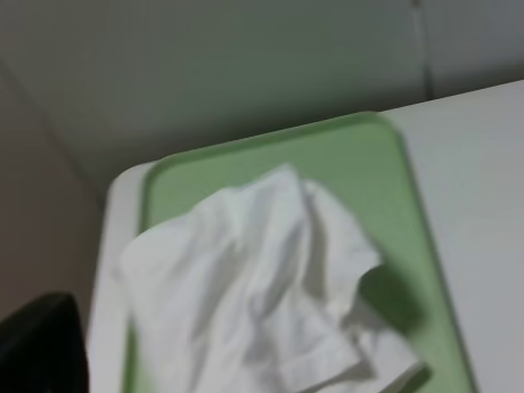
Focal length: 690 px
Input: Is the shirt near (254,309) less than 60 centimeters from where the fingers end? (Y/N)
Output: Y
